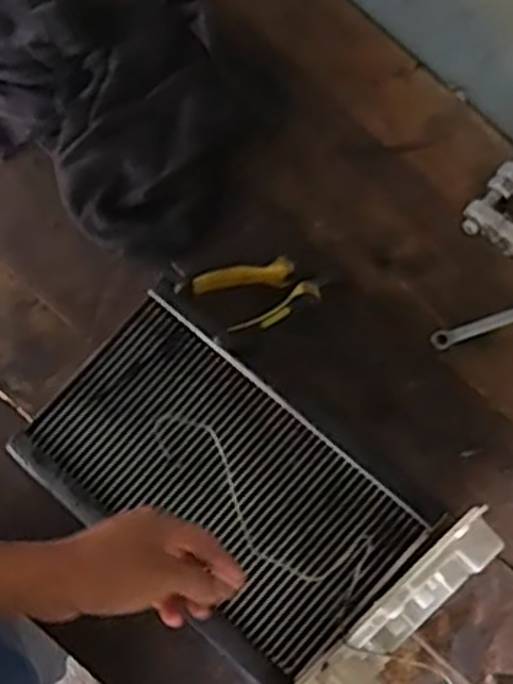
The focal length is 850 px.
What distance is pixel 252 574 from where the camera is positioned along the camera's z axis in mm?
639

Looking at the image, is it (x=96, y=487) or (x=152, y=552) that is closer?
(x=152, y=552)

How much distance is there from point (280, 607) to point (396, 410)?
206 millimetres

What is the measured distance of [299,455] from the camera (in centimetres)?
66.7

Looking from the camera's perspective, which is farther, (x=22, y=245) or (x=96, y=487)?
(x=22, y=245)

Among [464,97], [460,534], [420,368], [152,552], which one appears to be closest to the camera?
[152,552]

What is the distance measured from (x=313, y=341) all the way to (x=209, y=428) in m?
0.12

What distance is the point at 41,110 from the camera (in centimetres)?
78.4

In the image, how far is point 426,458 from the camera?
0.73 m

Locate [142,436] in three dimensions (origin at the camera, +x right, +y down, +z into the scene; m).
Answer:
(-0.093, 0.079, 0.689)

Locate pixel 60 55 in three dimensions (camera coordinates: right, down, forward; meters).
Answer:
(-0.166, -0.237, 0.773)

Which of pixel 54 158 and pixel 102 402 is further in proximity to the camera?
pixel 54 158

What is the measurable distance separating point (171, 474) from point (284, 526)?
0.333 feet

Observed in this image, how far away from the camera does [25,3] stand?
0.76 metres

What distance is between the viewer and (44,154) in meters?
0.79

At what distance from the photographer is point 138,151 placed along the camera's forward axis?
2.495ft

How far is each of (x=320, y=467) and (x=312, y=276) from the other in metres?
0.18

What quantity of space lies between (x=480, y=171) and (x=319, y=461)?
0.33m

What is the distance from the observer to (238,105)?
790mm

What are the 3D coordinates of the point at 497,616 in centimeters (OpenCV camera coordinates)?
(21.1, 23.9, 70.8)

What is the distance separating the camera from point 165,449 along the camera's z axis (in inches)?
26.85

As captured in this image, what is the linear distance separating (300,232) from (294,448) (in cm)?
21.4

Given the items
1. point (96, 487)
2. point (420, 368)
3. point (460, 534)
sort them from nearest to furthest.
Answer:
point (460, 534), point (96, 487), point (420, 368)
